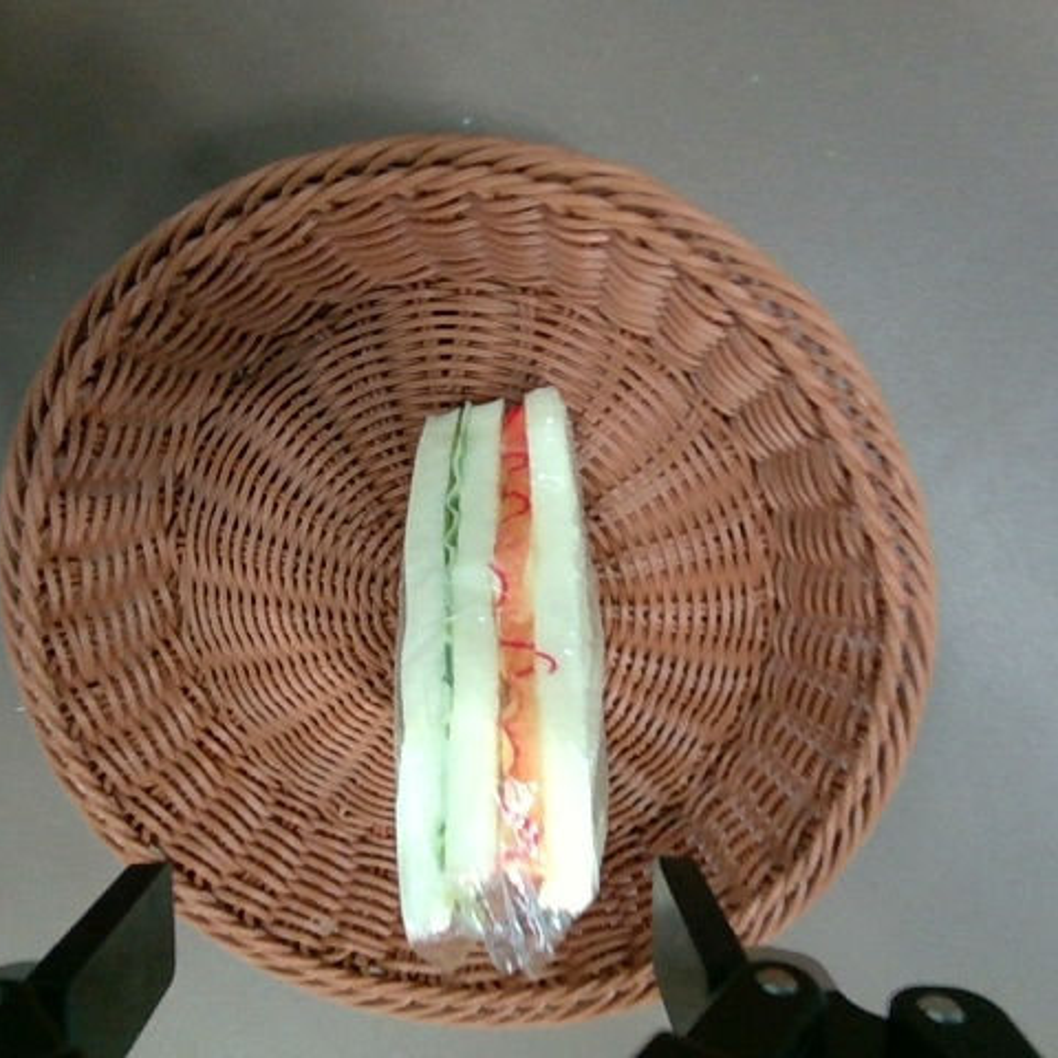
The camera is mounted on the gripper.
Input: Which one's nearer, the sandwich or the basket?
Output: sandwich
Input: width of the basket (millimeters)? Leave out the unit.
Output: 285
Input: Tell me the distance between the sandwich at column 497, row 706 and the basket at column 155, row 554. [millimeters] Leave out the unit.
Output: 162
